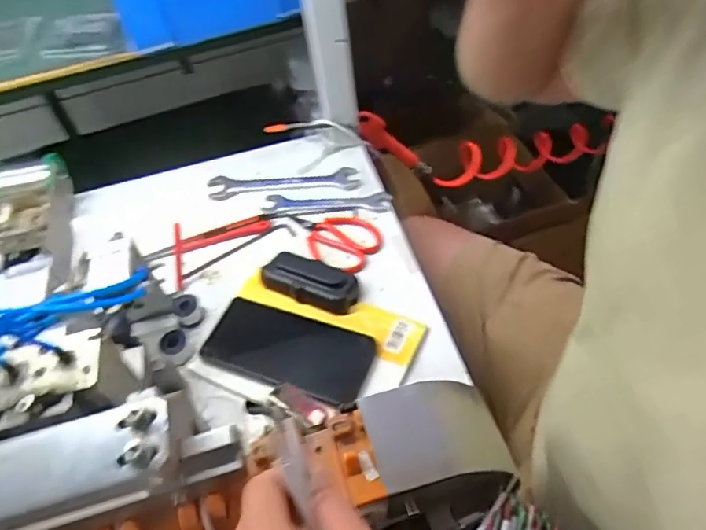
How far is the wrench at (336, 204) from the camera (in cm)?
67.5
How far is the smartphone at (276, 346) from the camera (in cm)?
53.9
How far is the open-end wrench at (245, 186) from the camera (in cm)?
70.8
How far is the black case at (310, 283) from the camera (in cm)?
57.9
